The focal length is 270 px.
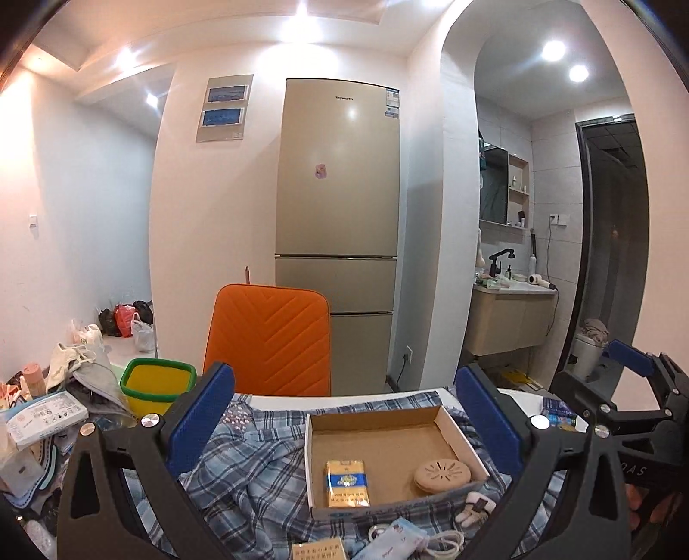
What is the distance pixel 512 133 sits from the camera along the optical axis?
5.233 feet

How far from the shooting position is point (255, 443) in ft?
1.15

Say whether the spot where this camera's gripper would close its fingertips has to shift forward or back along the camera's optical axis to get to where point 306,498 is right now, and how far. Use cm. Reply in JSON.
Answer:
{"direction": "forward", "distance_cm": 13.5}

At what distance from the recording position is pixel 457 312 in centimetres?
131.2

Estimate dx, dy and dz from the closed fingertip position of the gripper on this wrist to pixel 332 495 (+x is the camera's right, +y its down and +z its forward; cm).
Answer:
(-1.3, 22.3, 12.3)

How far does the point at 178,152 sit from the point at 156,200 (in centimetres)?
33.3

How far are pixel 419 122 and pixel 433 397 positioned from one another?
1519 millimetres

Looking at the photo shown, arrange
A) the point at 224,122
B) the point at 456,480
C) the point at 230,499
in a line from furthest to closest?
the point at 224,122 → the point at 456,480 → the point at 230,499

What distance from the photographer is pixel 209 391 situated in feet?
0.27

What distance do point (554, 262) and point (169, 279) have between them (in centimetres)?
276.0

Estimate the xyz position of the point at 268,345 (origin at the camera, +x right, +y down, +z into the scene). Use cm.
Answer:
(-20.3, 15.7, 68.8)

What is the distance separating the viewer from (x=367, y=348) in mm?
1184

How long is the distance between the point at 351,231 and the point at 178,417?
3.405 feet

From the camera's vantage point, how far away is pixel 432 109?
1163mm

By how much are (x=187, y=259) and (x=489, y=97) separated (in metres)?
2.55

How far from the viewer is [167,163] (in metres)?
1.28

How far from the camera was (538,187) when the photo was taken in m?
1.66

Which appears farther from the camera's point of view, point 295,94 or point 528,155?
point 528,155

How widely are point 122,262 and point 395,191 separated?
3.07 m

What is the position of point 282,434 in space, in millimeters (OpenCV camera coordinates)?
(-101, 245, 385)

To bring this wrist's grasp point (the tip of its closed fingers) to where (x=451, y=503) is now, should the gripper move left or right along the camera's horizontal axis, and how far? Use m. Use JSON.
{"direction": "right", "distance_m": 0.139}

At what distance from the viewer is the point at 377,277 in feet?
3.69

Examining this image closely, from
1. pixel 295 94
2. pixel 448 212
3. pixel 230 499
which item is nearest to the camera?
pixel 230 499

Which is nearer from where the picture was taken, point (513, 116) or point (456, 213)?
point (456, 213)

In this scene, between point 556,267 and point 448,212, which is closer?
point 448,212

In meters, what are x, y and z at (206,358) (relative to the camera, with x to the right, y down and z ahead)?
(-0.407, 0.211, 0.694)

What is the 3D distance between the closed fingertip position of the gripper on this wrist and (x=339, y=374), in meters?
1.12
